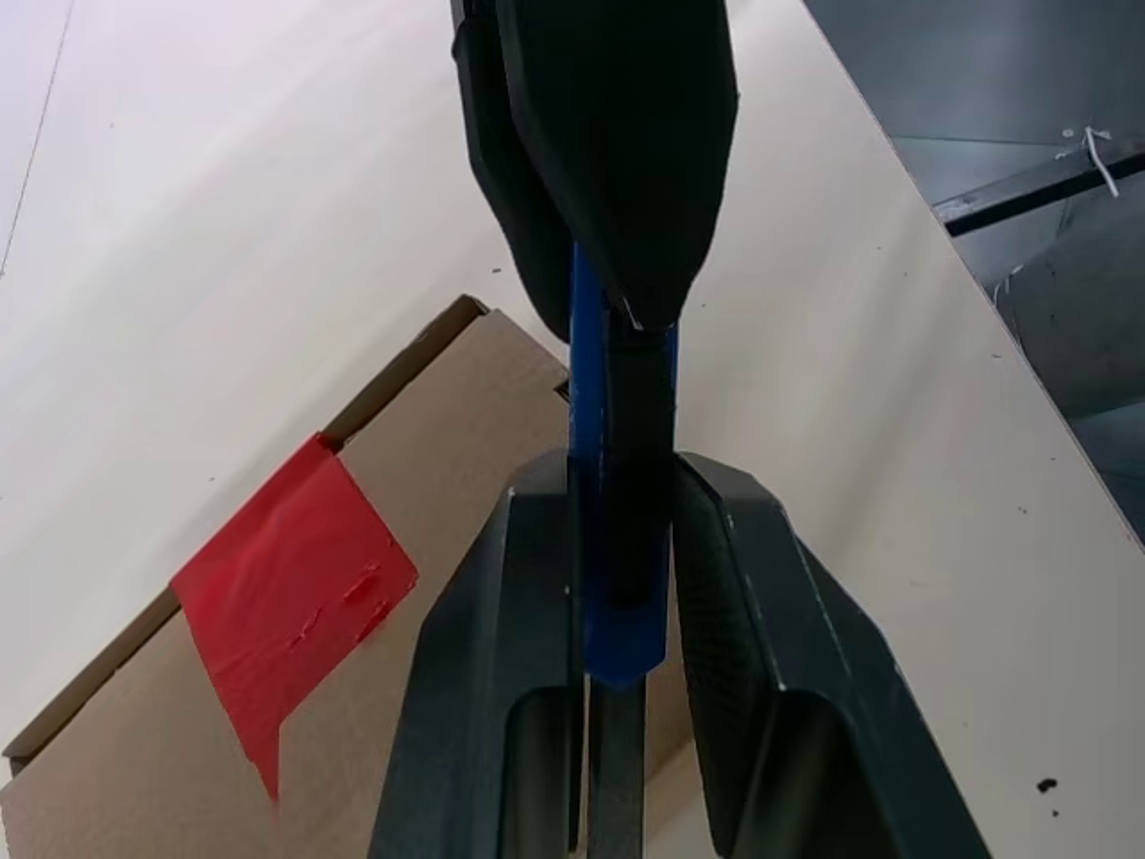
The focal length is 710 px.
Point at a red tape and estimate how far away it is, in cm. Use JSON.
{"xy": [299, 577], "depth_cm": 14.3}
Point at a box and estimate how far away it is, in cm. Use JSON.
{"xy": [412, 455], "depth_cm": 14.6}
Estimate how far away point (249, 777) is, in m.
0.130
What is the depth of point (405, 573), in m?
0.133
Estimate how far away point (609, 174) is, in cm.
7.9
